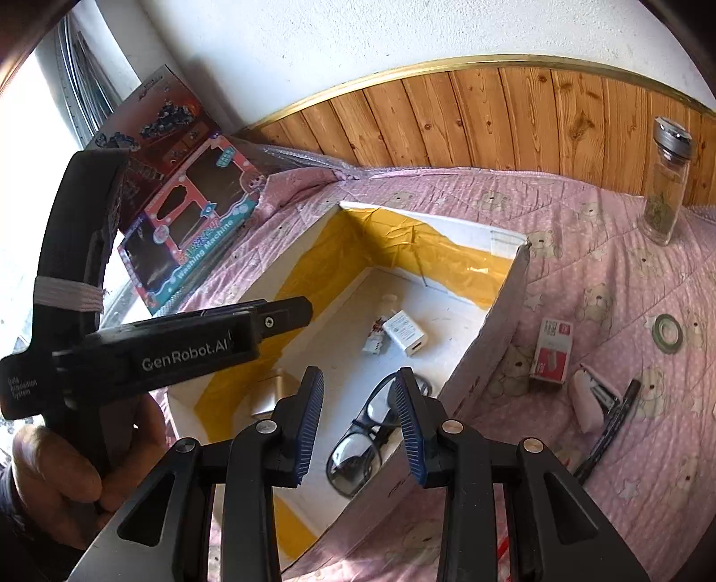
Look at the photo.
viewer distance to the surface at 533,429 - 0.19 m.
straight-line distance the surface at 389,251 to the surface at 432,435 - 0.27 m.
the surface at 179,116 or the surface at 378,92 in front - The surface at 378,92.
nearer item, the surface at 431,504 vs the surface at 389,251 - The surface at 431,504.
the surface at 331,395 depth - 0.30 m.
camera-to-surface at 432,435 distance - 0.08 m.
